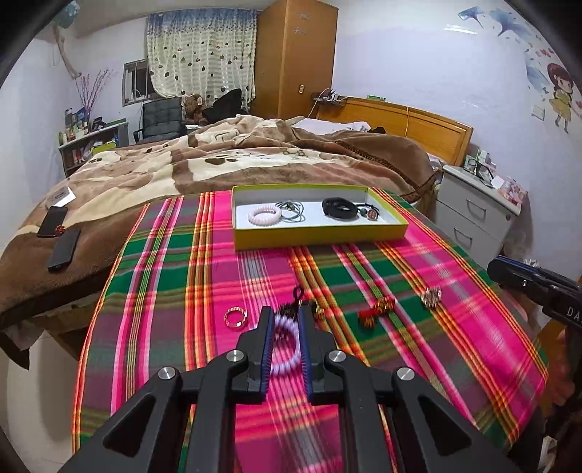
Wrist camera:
Query: In this image, is the yellow-green tray near (320, 237) over 20 inches away from the camera?
Result: no
Query: In this image, is the bed near (218, 160) over 70 inches away from the camera?
Result: no
Query: In this image, is the surface at (387, 238) over 6 inches away from the camera?
Result: yes
Query: In this image, is the surface at (351, 178) over 70 inches away from the camera?
Result: no
Query: In this image, is the surface at (193, 383) over 1.3 inches away from the camera?
Result: yes
Query: In this image, is the surface at (358, 73) over 20 inches away from the camera?
Result: yes
Query: Who's closer to the camera, the surface at (146, 120) or the surface at (156, 282)?
Result: the surface at (156, 282)
